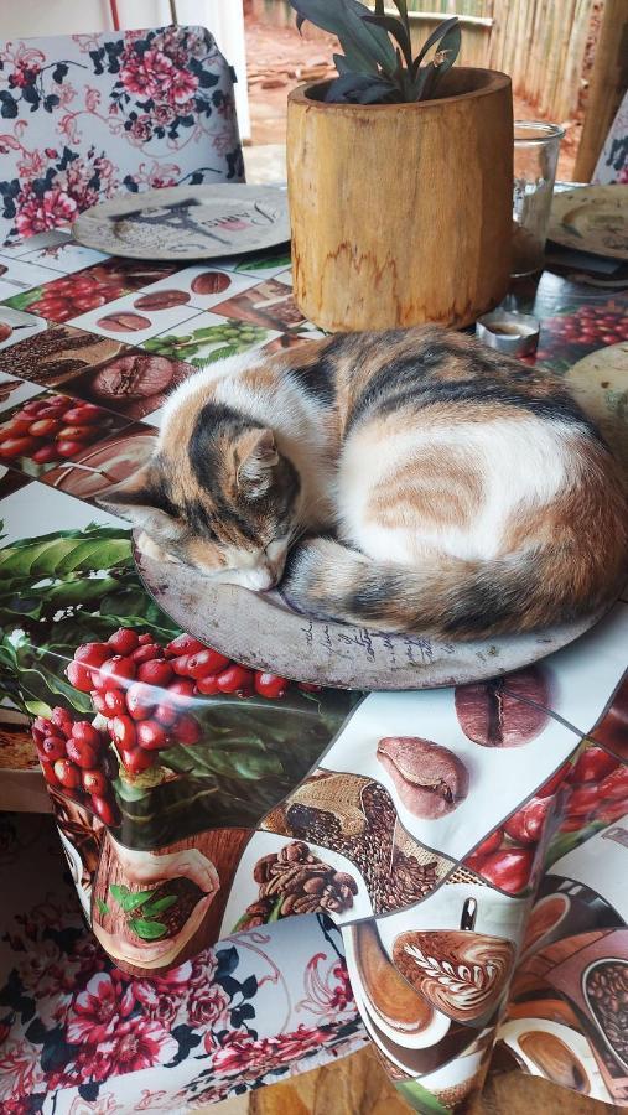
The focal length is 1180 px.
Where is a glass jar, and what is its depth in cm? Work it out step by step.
Pixel: (533, 191)
Endpoints: (525, 274), (538, 120)
Apparent size = √((538 - 525)² + (274 - 120)²) = 155 px
Real size ≈ 15.9 cm
Depth = focal length × real size / apparent size = 1180 × 15.9 / 155 = 121.0 cm
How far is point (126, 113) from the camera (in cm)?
165.3
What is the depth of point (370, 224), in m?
1.019
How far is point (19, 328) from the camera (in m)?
1.190
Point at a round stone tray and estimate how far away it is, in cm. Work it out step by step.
Pixel: (336, 642)
Endpoints: (150, 594), (570, 642)
Apparent size = √((570 - 150)² + (642 - 594)²) = 423 px
Real size ≈ 27.1 cm
Depth = focal length × real size / apparent size = 1180 × 27.1 / 423 = 75.6 cm
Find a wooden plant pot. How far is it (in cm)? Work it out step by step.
Pixel: (401, 203)
Endpoints: (335, 330), (473, 69)
Apparent size = √((473 - 335)² + (330 - 69)²) = 295 px
Real size ≈ 25.7 cm
Depth = focal length × real size / apparent size = 1180 × 25.7 / 295 = 102.8 cm
